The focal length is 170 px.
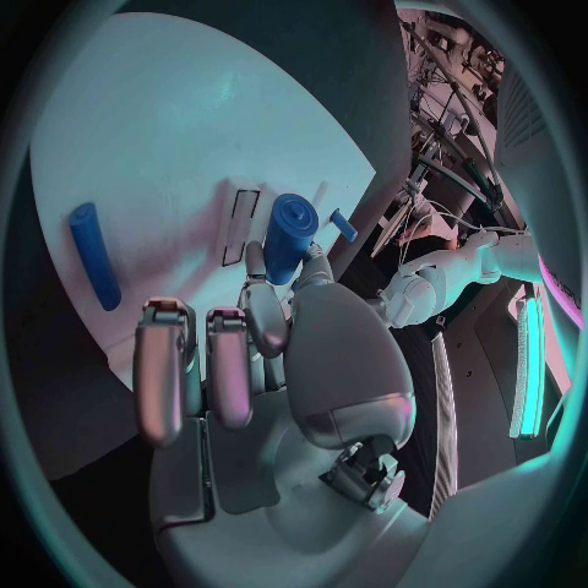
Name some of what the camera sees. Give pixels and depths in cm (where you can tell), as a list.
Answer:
- long blue peg [93, 254]
- short blue cylinder [289, 237]
- small blue pin [343, 224]: 21.7 cm

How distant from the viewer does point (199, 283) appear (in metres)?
0.135

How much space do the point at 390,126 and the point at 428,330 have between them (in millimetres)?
3122

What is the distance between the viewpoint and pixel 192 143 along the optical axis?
64 millimetres

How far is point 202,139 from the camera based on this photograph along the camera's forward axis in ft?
0.218

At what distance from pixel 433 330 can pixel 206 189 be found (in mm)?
3373

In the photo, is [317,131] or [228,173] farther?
[317,131]

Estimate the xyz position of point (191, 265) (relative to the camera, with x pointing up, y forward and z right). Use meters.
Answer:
(0.017, 0.117, -0.077)

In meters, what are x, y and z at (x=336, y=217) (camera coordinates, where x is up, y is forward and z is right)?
(0.086, 0.222, 0.067)

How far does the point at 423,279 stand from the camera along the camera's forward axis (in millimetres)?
280

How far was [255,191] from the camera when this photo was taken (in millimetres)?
103

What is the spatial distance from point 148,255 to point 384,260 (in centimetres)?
267.5

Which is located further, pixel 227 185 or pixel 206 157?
pixel 227 185

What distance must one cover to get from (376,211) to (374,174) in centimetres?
22.0

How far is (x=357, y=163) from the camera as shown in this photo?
19.1 centimetres

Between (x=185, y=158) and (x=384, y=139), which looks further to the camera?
(x=384, y=139)

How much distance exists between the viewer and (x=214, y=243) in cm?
12.1

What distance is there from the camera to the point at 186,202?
83mm
